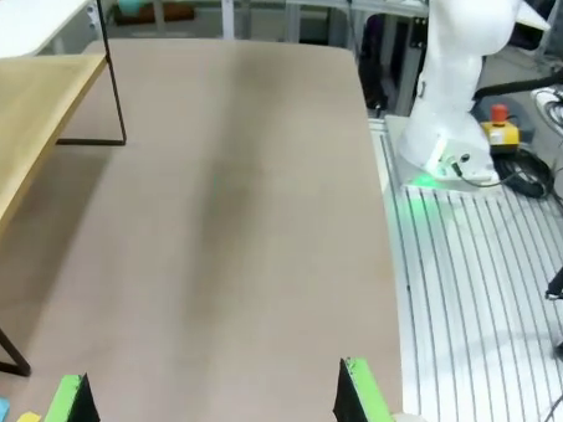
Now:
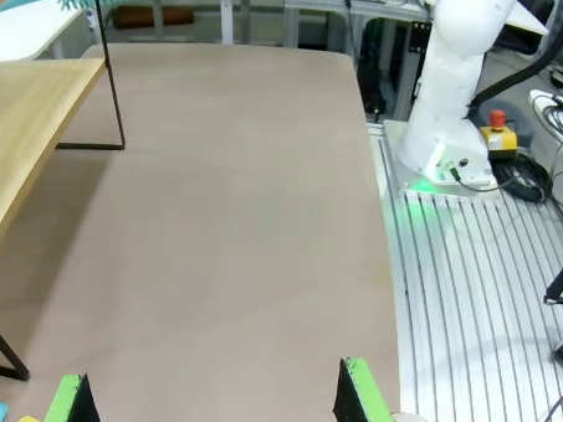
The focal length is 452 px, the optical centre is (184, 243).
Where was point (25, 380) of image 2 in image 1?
[27, 376]
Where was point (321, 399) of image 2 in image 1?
[323, 397]
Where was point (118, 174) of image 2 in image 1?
[119, 170]
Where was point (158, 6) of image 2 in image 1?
[159, 2]
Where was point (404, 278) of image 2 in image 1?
[406, 273]
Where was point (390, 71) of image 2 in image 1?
[392, 66]
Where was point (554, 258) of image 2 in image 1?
[556, 254]
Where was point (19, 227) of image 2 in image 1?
[20, 223]
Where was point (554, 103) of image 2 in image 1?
[556, 98]
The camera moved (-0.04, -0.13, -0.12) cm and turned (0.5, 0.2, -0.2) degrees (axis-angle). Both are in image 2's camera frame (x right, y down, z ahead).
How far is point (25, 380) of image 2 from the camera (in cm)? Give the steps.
Same point in image 1: (27, 376)
Lens distortion: too large to triangulate
Depth ~ 45.8 cm
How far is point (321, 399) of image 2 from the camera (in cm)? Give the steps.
Same point in image 1: (323, 397)
Lens distortion: too large to triangulate
Depth ~ 42.4 cm
